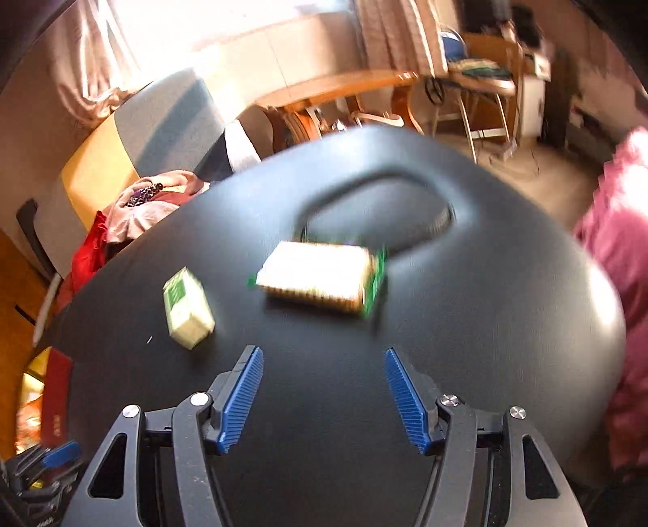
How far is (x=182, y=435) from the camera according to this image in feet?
0.176

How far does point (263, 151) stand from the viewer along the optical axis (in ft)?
3.635

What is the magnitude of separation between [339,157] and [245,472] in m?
0.393

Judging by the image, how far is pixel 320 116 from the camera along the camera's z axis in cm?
73.7

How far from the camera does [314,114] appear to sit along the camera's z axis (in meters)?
0.692

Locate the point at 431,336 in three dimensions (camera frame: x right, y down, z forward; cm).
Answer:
(7.6, 3.7, 16.1)

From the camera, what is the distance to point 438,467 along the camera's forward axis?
0.154 ft

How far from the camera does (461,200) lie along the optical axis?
23.1cm

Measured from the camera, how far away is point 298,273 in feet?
0.660

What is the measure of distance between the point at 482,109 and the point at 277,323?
175.2 cm

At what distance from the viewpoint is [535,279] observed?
0.513 feet

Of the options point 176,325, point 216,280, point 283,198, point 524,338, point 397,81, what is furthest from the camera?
point 397,81

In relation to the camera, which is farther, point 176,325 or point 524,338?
point 176,325

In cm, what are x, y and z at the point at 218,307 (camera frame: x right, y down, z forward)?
(-10.3, 2.3, 23.0)

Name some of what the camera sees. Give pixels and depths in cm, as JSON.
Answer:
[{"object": "table", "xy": [381, 211], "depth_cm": 25.0}]

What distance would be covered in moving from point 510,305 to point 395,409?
0.390 ft

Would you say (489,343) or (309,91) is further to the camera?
(309,91)

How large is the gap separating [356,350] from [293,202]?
206 mm
